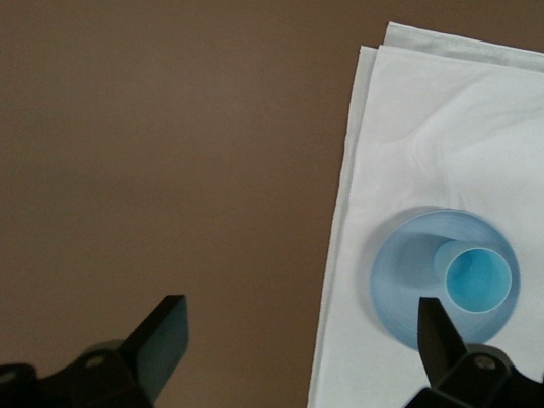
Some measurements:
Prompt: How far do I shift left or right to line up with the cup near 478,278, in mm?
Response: right by 200 mm

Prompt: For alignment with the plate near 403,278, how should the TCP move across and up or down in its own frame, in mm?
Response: right by 111 mm / down by 111 mm

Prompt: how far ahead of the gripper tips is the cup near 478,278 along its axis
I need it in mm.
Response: 321 mm

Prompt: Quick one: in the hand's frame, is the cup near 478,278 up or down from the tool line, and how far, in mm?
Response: down by 102 mm

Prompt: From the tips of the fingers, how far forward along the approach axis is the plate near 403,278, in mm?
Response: 347 mm

